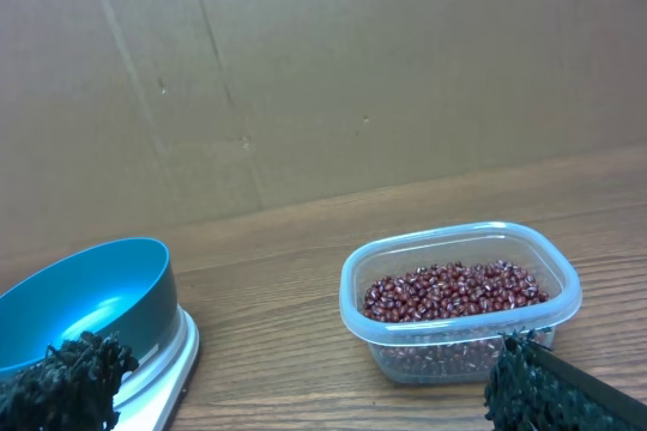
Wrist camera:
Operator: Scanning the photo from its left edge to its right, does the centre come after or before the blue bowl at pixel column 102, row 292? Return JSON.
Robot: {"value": "after"}
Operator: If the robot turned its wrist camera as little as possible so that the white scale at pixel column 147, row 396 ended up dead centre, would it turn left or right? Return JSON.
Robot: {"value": "left"}
